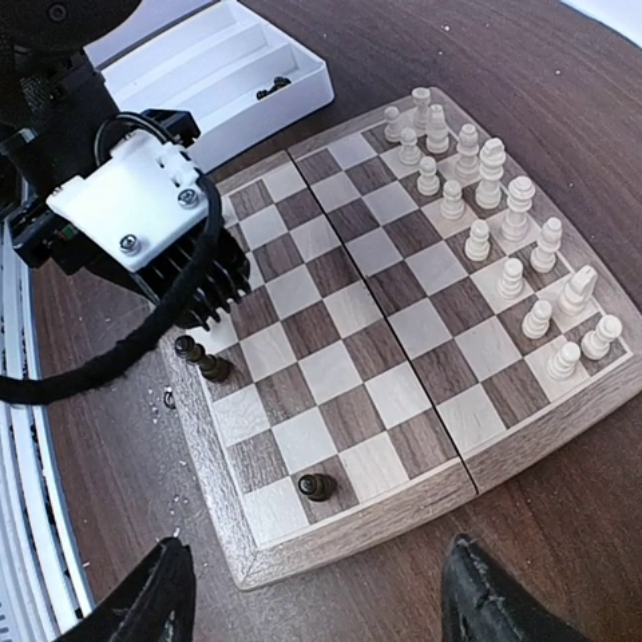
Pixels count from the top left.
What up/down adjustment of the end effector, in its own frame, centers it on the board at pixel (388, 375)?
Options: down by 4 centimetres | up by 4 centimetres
down by 4 centimetres
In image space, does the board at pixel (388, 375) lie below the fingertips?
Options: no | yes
no
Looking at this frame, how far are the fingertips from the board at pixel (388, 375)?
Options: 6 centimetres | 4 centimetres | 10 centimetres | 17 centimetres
17 centimetres
